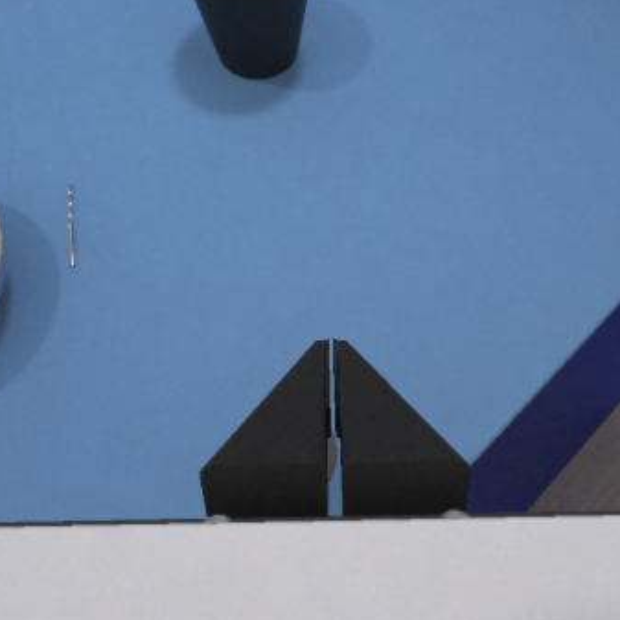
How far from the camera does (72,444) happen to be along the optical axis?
0.351 metres

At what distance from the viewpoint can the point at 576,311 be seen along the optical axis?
0.376 m

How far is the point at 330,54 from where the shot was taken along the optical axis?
0.443 metres

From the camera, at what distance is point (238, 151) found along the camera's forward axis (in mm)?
415

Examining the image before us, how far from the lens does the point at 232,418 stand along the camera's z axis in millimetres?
355

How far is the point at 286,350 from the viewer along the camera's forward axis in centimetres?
36.8

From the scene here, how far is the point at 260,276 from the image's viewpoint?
38.4cm

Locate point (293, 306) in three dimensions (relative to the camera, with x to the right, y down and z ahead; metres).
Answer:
(-0.010, -0.003, 0.378)

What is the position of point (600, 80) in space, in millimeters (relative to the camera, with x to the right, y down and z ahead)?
(221, -174, 435)

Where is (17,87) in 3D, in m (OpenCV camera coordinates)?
(-0.219, -0.167, 0.434)

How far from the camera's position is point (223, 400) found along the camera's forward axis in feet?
1.177

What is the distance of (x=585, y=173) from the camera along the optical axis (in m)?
0.408
